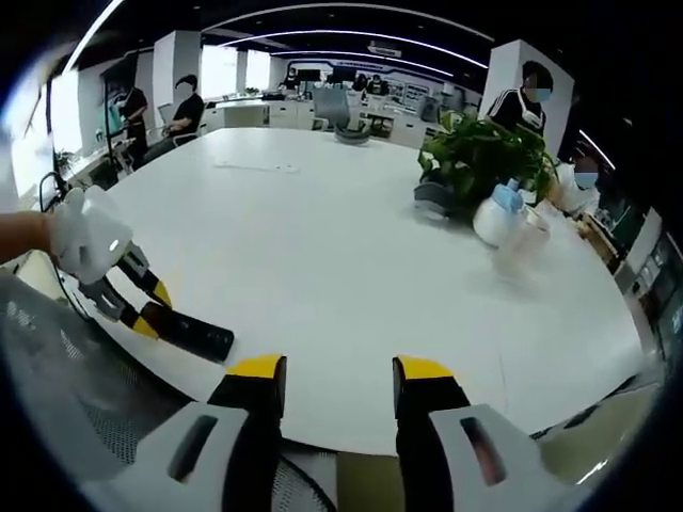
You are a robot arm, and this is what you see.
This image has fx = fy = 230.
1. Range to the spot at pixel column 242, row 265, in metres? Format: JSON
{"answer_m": 0.32}
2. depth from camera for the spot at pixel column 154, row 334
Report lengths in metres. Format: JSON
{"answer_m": 0.20}
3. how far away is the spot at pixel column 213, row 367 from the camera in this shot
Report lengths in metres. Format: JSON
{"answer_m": 0.20}
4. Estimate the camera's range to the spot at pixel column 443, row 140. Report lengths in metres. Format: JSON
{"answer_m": 0.48}
